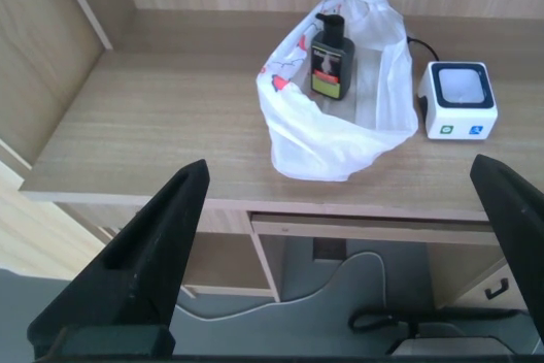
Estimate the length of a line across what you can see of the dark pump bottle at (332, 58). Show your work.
Real size ≈ 13.1 cm
Endpoints: (332, 14), (332, 97)
Size in pixels = 97 − 14 = 83 px
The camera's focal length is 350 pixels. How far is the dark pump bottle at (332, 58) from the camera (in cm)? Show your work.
Depth = focal length × real size / size in pixels = 350 × 13.1 / 83 = 55.2 cm
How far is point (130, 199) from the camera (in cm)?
49.5
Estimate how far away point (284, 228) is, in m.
0.593
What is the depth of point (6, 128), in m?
0.507
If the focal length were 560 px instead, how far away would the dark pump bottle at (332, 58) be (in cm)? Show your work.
Depth = focal length × real size / size in pixels = 560 × 13.1 / 83 = 88.4 cm
